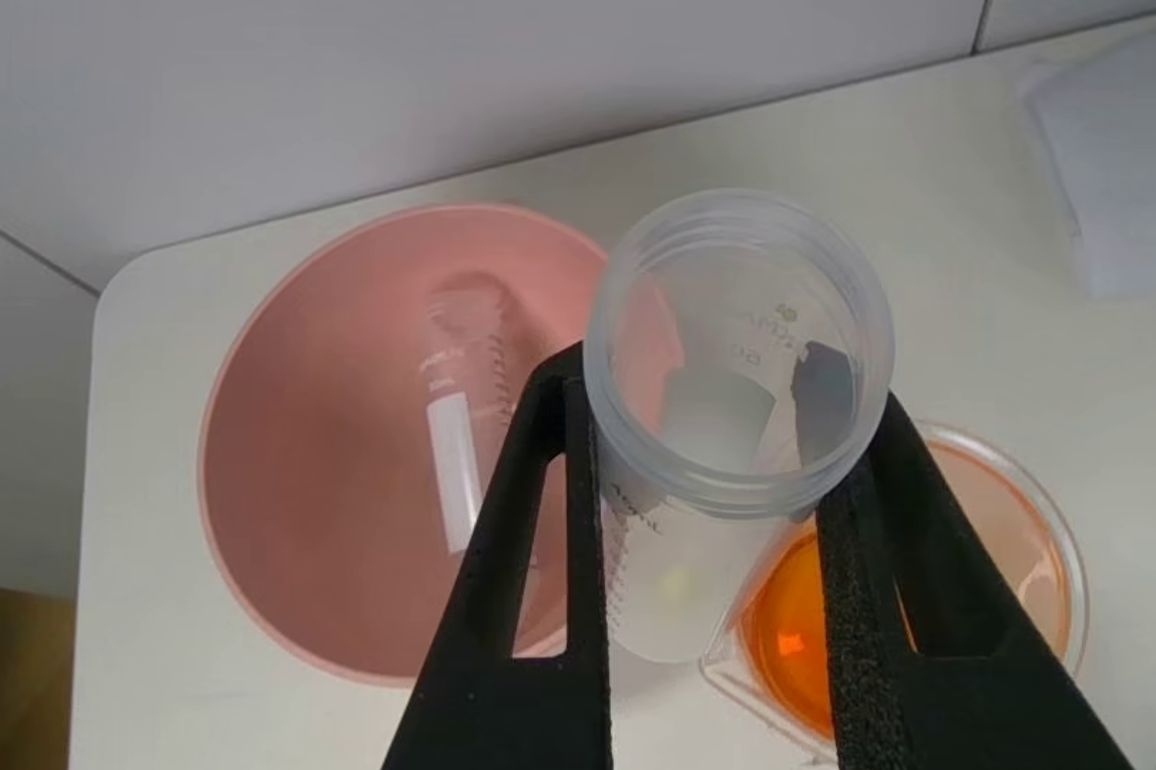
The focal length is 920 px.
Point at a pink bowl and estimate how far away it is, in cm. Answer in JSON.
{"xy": [318, 464], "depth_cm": 32.3}
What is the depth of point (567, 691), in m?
0.08
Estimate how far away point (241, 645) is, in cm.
34.3
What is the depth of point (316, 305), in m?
0.31
